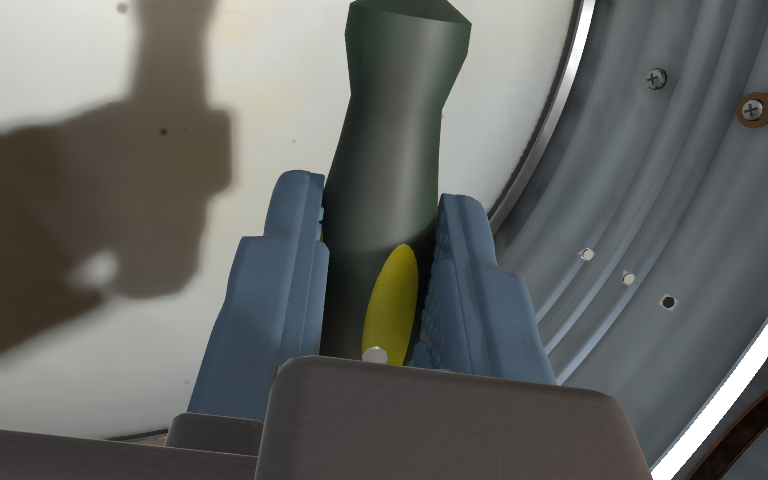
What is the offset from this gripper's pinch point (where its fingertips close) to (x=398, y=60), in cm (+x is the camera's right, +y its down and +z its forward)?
(0.5, -3.2, -3.4)

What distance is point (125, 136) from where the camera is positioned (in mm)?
214

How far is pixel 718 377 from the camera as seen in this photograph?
0.805 feet

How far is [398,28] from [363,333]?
6.4cm

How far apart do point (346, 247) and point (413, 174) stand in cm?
2.1

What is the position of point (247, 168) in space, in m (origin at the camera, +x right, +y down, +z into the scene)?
(-0.051, -0.027, 0.244)

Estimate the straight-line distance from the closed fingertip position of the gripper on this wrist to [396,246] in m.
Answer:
0.021

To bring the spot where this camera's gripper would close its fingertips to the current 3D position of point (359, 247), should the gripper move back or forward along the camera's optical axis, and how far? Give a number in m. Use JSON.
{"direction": "back", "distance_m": 0.021}

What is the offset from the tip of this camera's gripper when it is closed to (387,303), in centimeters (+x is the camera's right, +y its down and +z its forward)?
(0.3, 1.6, -1.7)

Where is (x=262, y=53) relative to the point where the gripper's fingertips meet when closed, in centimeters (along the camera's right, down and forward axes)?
(-4.0, -6.3, 6.9)

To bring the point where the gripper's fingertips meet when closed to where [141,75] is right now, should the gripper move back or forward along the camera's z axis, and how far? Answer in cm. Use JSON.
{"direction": "forward", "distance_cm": 5.0}

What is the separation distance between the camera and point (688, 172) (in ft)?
0.887

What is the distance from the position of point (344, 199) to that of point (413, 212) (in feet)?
0.048

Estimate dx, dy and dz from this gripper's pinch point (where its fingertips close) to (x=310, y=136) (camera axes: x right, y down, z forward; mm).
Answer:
(-26, -38, 95)

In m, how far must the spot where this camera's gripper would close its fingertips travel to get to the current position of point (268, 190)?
0.105

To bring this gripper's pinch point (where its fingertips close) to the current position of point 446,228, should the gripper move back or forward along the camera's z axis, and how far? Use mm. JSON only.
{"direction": "back", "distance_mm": 18}

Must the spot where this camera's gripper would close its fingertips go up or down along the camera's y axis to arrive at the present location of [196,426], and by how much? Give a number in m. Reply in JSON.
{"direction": "down", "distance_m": 0.026}

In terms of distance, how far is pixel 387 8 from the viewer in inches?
4.84

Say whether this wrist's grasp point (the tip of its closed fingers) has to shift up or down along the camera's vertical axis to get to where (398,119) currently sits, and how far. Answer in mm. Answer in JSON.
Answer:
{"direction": "up", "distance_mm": 22}

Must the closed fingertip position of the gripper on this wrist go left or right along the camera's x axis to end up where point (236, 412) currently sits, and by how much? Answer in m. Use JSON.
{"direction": "left", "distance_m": 0.017}
